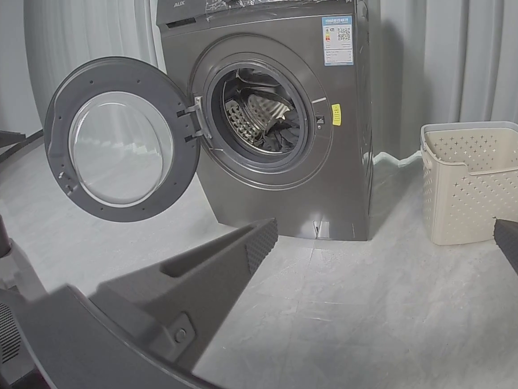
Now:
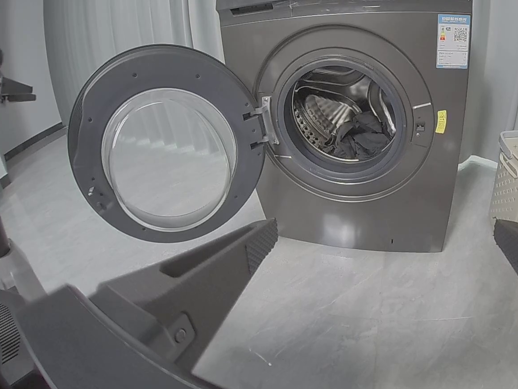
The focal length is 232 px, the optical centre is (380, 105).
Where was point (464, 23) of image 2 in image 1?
[346, 23]
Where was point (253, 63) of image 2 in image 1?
[186, 68]
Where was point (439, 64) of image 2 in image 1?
[327, 62]
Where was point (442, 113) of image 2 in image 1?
[336, 106]
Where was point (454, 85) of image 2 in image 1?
[344, 81]
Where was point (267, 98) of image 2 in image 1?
[198, 98]
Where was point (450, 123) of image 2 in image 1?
[347, 116]
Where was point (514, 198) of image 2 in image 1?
[431, 189]
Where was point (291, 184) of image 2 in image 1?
[225, 174]
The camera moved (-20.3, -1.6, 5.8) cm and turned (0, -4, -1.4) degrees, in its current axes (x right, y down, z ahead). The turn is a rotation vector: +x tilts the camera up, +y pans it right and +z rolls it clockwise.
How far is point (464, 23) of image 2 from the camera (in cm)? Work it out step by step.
Match in image 1: (346, 23)
Lens distortion: too large to triangulate
Depth by eye ≈ 43.8 cm
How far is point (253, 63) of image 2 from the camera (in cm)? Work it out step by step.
Match in image 1: (186, 68)
Lens distortion: too large to triangulate
Depth by eye ≈ 51.4 cm
